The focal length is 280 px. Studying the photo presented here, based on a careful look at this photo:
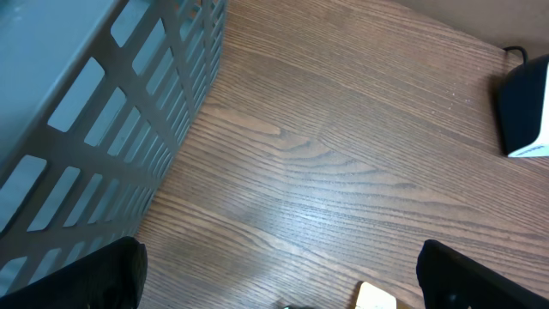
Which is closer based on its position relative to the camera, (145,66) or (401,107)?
(145,66)

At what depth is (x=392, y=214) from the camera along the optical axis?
1.125 ft

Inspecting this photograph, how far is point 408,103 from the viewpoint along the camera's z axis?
37.9cm

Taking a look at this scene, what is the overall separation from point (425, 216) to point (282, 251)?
18.6 centimetres

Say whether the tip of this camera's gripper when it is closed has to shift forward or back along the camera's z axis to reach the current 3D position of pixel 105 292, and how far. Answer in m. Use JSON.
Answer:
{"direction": "back", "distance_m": 0.019}

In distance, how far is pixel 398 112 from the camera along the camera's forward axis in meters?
0.373

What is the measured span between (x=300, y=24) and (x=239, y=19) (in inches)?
3.27

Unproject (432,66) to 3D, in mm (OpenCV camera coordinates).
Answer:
(226, -127, 396)

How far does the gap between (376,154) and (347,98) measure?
8.3 cm

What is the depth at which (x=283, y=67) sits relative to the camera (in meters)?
0.365

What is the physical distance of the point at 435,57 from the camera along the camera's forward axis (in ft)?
1.313

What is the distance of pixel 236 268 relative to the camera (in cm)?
30.5

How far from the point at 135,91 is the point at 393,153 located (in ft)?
1.042

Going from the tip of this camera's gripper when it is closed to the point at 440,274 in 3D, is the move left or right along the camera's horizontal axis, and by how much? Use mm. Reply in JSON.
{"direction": "right", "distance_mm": 50}

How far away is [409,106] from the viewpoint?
37.8cm

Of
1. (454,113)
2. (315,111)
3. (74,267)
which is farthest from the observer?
(454,113)

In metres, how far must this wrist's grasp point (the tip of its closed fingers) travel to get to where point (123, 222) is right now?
0.173

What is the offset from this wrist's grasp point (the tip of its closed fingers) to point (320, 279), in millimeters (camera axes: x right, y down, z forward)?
(52, 107, 220)

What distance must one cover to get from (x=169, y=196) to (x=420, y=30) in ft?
1.363

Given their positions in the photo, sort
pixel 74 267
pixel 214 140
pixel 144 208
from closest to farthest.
pixel 74 267
pixel 144 208
pixel 214 140

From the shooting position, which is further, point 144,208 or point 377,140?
point 377,140

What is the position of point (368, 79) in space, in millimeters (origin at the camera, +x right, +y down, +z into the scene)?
(127, -103, 378)

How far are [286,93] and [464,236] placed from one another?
0.948 ft

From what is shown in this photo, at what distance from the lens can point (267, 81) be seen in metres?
0.357

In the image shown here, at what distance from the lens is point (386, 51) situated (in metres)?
0.391

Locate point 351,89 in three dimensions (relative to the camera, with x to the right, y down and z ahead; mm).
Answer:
(101, -87, 371)
